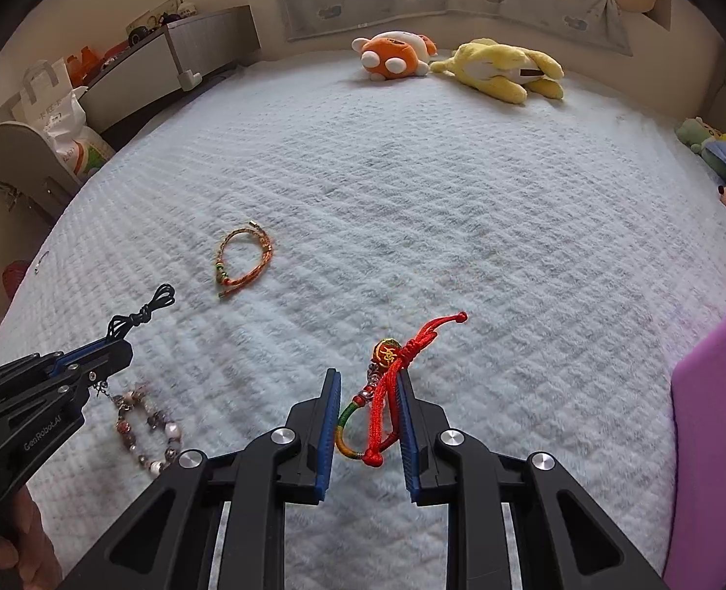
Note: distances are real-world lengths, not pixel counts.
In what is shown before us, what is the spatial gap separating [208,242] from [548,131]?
17.54 inches

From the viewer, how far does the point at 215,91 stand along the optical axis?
2.050 ft

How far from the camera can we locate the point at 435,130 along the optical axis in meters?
0.318

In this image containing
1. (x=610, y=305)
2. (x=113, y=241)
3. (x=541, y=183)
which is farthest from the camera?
(x=113, y=241)

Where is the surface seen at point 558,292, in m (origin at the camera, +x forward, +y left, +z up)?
(0.178, -0.136, 0.003)

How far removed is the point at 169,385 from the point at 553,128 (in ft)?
1.759

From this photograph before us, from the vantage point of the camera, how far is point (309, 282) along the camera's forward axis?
20.2 cm

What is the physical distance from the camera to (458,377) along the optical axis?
0.154 metres

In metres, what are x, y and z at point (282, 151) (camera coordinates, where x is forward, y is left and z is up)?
(0.316, 0.094, 0.169)

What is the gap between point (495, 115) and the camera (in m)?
0.345

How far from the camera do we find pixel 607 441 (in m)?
0.117

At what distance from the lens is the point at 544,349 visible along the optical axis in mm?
157

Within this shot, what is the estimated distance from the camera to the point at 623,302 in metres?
0.165

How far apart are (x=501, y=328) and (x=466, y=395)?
48mm

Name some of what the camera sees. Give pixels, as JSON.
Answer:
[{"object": "red knotted string bracelet", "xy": [389, 393]}]

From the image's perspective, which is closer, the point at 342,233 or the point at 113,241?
the point at 342,233

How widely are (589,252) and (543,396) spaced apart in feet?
0.450

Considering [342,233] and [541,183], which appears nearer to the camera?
[342,233]
